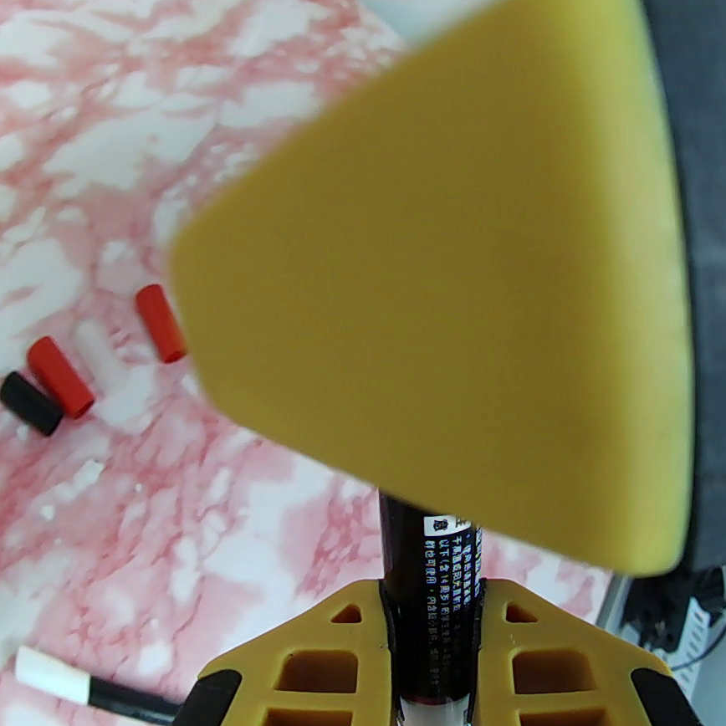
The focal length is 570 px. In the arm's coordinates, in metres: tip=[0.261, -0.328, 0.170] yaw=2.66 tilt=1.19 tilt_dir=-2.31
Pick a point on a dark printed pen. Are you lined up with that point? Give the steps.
Dark printed pen: pixel (438, 559)
Where the gripper would land if it went straight down: (197, 633)
Offset right in the picture ≈ -0.009 m, after correcting for the viewing angle (in raw pixels, the point is right of the landing spot)
Offset up in the picture ≈ 0.000 m
Picture right, in the arm's axes = (cos(yaw), sin(yaw)) = (cos(2.66), sin(2.66)) = (-0.886, 0.463)
Picture up, in the arm's axes = (-sin(yaw), cos(yaw)) = (-0.463, -0.886)
Move = offset right × picture right + offset up × picture up = -0.009 × (-0.886, 0.463) + 0.000 × (-0.463, -0.886) = (0.008, -0.004) m
Target = tip + move = (0.261, -0.328) + (0.008, -0.004) = (0.269, -0.332) m
Length of the move = √(0.008² + (-0.004)²) = 0.009 m
Lined up (within 0.02 m)? 0.009 < 0.02, so yes
